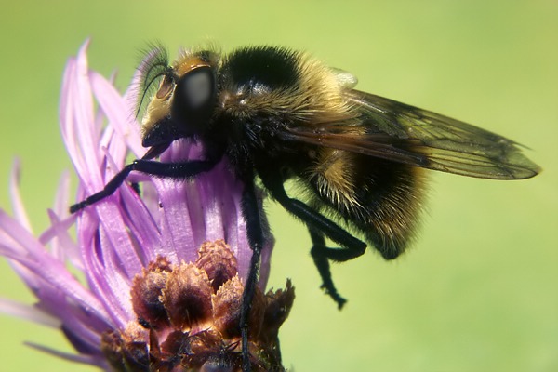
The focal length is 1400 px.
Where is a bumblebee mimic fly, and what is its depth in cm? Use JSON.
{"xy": [309, 147], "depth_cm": 6.3}
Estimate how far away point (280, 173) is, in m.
0.063
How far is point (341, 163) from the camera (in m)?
0.063
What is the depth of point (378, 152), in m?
0.062
